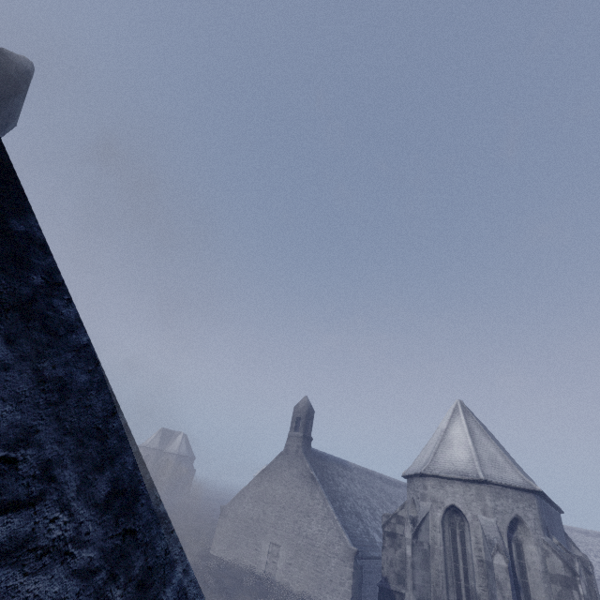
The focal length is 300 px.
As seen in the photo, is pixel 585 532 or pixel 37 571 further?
pixel 585 532

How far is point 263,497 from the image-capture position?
25.0 meters

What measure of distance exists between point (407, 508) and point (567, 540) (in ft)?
38.7

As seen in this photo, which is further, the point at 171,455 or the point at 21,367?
the point at 171,455

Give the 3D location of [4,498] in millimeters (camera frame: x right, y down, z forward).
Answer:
(-1095, 734, 1110)

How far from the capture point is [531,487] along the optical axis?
1431 centimetres

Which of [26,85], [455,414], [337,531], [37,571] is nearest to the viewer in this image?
[37,571]

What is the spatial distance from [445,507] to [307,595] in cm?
1170

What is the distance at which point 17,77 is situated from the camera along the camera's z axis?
21.5ft

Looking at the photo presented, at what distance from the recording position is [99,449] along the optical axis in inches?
54.2

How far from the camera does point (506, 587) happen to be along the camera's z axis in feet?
37.7

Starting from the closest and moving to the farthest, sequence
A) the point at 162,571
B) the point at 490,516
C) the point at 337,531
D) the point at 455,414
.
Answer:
the point at 162,571 → the point at 490,516 → the point at 455,414 → the point at 337,531

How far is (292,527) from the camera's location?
72.6ft

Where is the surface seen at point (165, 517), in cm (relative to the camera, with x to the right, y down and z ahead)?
(-69, 112, 154)

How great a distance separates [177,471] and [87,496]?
78.3 m

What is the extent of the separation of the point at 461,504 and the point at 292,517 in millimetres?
13492

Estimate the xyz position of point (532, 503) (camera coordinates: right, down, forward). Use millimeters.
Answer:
(10846, 9532, 14023)

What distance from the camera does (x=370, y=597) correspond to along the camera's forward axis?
1933 cm

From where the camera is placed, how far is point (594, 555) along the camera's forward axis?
156 feet

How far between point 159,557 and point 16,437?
0.88 meters

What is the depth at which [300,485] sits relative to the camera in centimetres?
2350

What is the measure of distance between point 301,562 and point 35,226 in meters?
26.3

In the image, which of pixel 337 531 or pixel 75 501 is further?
pixel 337 531
